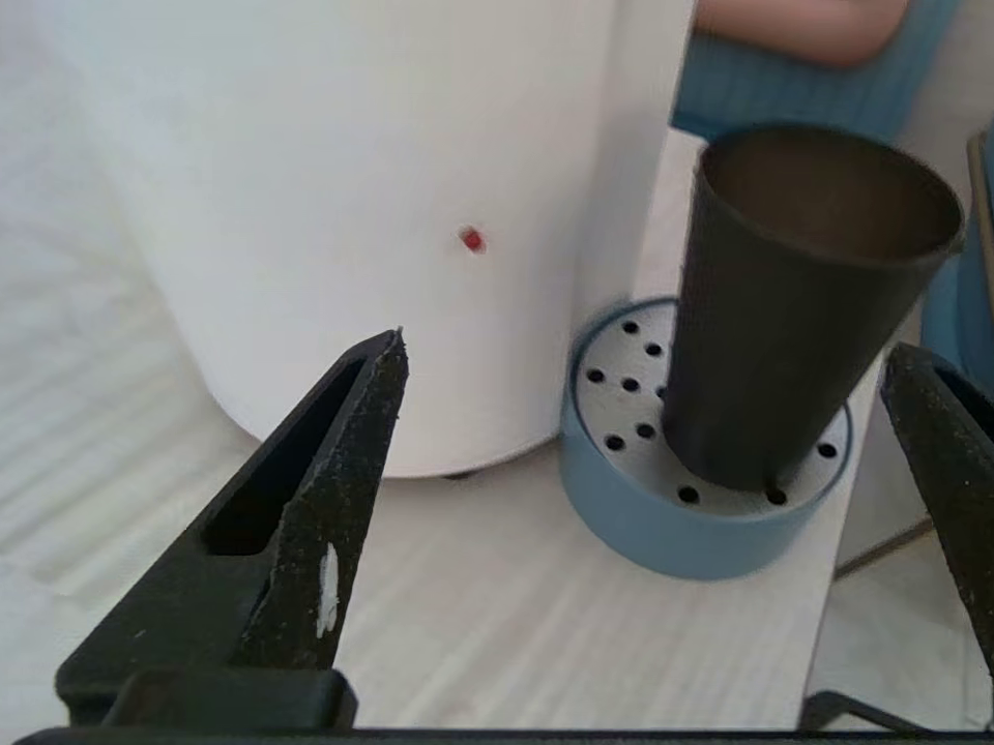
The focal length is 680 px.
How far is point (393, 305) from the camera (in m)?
0.211
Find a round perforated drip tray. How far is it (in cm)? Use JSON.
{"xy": [696, 529], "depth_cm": 25.7}
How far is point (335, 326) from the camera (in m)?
0.218
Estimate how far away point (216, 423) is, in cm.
31.9
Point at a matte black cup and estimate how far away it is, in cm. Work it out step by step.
Location: (825, 220)
Endpoints: (791, 475), (840, 132)
Apparent size = √((840 − 791)² + (475 − 132)²) = 346 px
Actual size ≈ 12.1 cm
Distance = focal length × actual size / apparent size = 680 × 12.1 / 346 = 23.8 cm
